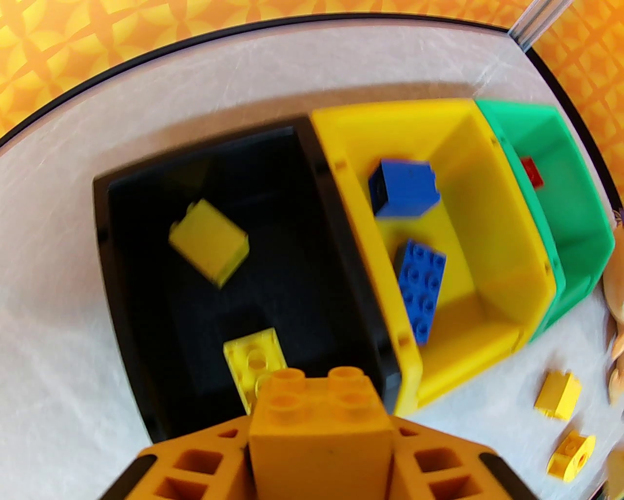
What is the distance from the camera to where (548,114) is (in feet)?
0.67

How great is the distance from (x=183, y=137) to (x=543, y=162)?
12.75 inches

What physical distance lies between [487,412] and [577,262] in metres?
0.17

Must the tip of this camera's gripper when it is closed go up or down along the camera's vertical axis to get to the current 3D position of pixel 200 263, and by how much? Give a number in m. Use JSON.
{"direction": "up", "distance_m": 0.045}

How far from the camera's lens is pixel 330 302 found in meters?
0.20

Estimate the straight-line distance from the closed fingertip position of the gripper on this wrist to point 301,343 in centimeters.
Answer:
11.9

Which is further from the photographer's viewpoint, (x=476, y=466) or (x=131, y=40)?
(x=131, y=40)

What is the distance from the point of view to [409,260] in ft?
0.69

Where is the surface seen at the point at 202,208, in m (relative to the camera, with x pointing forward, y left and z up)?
(0.186, 0.064, 0.032)

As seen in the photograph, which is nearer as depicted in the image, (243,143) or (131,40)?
(243,143)

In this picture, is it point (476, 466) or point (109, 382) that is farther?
point (109, 382)

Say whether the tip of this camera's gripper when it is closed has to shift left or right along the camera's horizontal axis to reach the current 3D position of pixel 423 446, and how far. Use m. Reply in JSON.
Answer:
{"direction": "right", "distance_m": 0.033}

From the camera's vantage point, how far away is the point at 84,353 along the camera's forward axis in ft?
0.61

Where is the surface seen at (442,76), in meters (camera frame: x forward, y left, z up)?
(0.284, -0.140, 0.197)

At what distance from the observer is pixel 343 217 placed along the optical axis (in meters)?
0.15

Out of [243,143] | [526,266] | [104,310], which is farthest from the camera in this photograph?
[104,310]

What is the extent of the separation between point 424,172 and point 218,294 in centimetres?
16.2

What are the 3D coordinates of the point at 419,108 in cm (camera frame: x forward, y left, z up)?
(17.3, -6.5, 9.2)

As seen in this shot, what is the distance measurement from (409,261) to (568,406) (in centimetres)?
21.6

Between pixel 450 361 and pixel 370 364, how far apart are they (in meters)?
0.07

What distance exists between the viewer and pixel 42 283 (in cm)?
19.0

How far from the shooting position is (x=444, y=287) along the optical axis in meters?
0.23

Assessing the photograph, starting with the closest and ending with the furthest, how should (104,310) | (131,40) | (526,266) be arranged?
(526,266) → (104,310) → (131,40)

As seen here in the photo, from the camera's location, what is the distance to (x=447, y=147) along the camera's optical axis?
218 millimetres

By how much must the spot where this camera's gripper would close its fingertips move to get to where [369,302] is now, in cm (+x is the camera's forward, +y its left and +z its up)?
(5.2, -3.1, 2.8)

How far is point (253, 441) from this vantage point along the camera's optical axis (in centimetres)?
6.2

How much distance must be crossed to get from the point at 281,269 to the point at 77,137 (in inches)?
8.79
